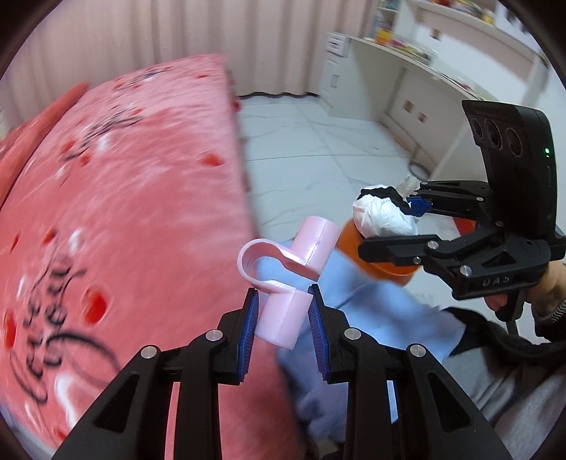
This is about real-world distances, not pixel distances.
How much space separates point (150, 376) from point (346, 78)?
1.788 m

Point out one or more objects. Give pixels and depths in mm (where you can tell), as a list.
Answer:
- orange bin [387,272]
- pink heart-print blanket [123,212]: 260 mm

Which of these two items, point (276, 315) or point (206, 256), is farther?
point (206, 256)

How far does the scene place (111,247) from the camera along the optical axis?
0.754ft

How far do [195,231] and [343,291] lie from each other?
0.195m

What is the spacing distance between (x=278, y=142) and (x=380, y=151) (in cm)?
72.2

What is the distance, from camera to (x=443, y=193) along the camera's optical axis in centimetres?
14.4

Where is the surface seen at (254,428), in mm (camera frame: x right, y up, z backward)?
(-28, -189, -163)

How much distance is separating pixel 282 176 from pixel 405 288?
0.792 m

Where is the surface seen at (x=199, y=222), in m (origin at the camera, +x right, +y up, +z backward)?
(-0.109, 0.029, -0.277)

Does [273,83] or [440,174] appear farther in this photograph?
[273,83]

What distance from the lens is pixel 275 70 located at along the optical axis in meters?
1.386

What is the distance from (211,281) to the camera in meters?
0.238

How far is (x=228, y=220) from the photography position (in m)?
0.299

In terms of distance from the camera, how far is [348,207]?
1.006m

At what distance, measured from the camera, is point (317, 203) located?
0.996 m

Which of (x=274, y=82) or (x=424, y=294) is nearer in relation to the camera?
(x=424, y=294)

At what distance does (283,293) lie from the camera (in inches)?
3.83
